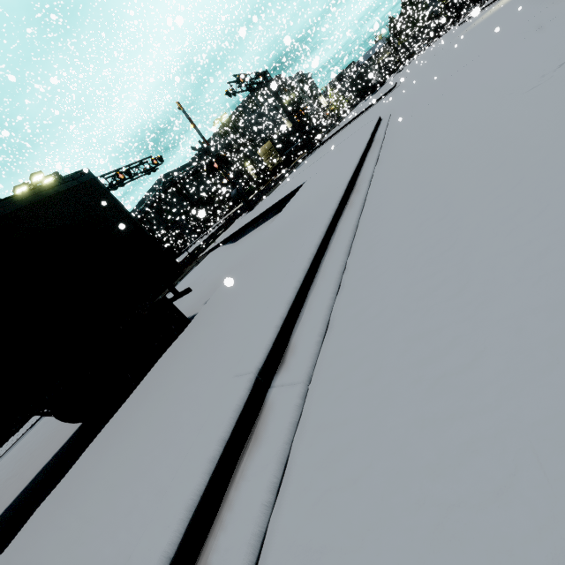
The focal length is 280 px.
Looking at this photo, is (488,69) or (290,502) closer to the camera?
(290,502)

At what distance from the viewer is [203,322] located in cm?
475

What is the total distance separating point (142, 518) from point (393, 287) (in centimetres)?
262

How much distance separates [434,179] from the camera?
12.9 ft

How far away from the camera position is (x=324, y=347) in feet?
8.45

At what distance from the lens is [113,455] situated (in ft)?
9.84

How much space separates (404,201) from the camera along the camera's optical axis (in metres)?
4.01

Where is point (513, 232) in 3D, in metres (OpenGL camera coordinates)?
(1.77, 0.38, -2.17)

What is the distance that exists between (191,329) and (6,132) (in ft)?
29.3

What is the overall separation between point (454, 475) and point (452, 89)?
34.1ft

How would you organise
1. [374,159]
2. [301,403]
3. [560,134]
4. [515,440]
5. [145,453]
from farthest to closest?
[374,159], [560,134], [145,453], [301,403], [515,440]

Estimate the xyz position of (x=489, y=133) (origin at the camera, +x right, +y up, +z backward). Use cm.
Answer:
(289, 208, -395)

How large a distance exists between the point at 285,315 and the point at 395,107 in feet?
50.0

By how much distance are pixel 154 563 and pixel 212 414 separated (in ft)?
2.99

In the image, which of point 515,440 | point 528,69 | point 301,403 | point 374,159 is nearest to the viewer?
point 515,440

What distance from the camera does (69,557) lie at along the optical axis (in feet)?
6.95

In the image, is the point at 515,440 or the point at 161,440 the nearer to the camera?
the point at 515,440

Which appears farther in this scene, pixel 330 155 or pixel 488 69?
pixel 330 155

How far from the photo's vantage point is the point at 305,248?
13.7ft

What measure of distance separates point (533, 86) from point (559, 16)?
519 cm

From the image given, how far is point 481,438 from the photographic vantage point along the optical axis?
1303mm

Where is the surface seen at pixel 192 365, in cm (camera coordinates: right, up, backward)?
(-112, -104, -353)

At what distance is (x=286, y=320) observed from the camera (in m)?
3.00
